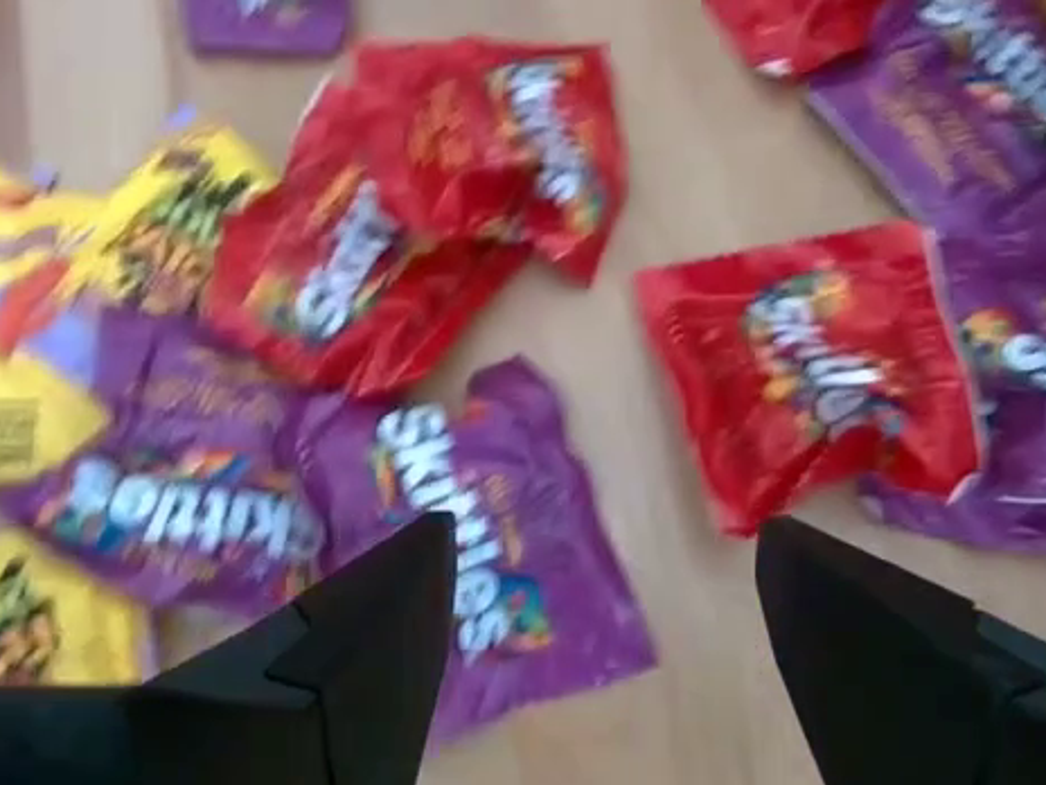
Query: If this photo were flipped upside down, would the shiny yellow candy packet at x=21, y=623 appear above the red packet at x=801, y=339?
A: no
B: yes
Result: B: yes
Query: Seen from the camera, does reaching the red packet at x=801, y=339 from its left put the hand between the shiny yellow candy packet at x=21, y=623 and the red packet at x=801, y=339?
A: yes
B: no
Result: A: yes
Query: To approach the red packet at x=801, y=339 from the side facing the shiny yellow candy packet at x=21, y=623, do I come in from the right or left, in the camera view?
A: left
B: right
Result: A: left
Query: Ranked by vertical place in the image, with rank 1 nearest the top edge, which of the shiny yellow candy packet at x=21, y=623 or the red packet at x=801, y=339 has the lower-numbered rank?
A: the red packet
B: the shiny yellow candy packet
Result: A: the red packet
